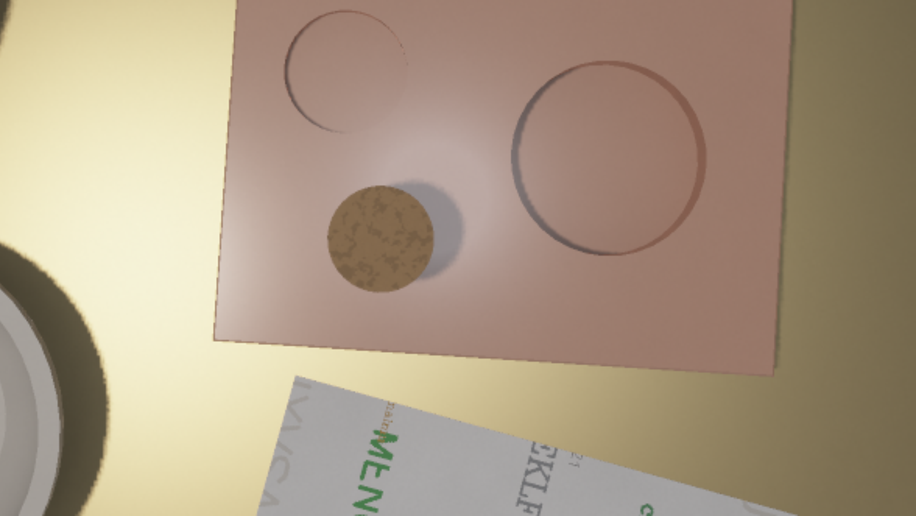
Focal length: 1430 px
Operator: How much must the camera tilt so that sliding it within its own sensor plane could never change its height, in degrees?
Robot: 3
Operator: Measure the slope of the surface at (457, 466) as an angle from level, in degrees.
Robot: 0
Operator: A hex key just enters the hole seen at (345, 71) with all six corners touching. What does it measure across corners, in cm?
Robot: 2.8
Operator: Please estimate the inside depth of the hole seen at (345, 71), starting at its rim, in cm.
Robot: 0.3
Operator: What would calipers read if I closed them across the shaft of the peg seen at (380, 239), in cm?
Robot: 2.2
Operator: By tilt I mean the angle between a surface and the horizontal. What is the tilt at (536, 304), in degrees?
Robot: 0
